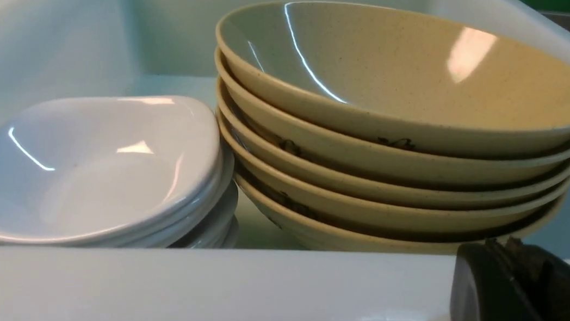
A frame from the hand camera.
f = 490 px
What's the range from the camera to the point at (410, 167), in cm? 23.6 cm
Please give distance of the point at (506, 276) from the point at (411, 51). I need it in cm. 31.4 cm
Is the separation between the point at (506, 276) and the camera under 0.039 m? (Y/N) N
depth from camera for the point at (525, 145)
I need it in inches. 9.1 in
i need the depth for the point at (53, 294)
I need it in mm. 128 mm
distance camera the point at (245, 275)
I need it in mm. 133 mm
